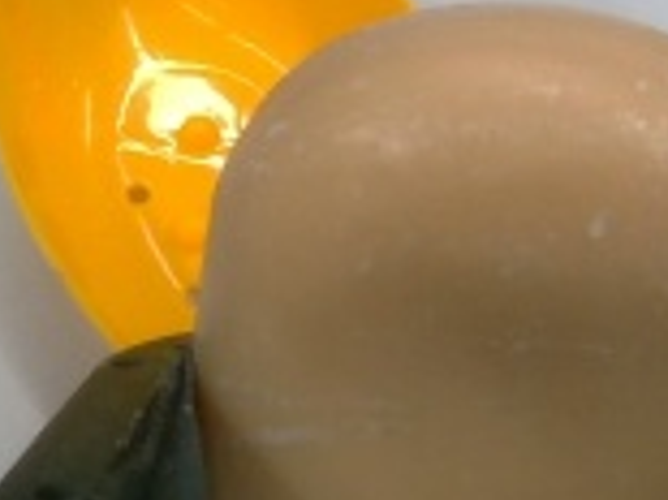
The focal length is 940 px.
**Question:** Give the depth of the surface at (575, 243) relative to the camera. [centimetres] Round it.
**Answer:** 7 centimetres

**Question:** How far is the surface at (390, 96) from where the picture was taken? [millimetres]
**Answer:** 77 millimetres

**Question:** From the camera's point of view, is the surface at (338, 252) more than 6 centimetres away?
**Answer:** yes

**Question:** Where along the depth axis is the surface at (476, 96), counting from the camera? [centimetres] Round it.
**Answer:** 8 centimetres

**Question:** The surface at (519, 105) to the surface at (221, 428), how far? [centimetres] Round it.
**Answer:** 4 centimetres

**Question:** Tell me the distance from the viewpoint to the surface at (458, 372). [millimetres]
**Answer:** 77 millimetres

